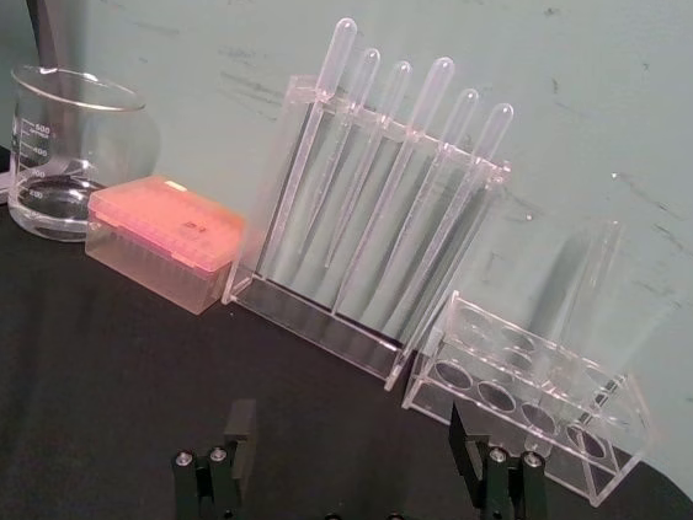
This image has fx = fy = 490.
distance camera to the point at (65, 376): 27 cm
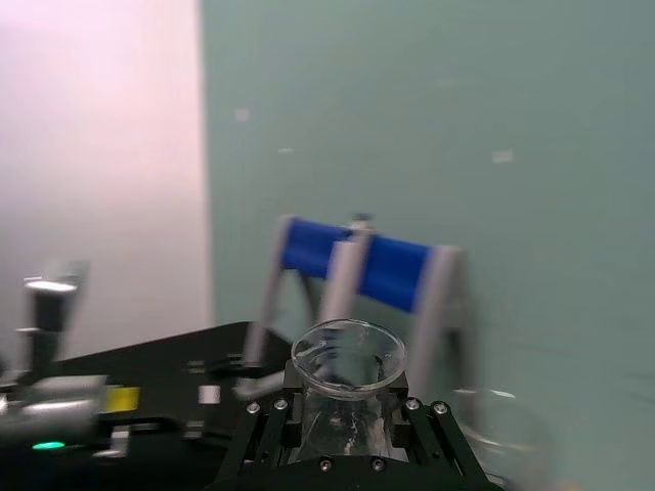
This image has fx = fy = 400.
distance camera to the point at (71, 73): 87 cm
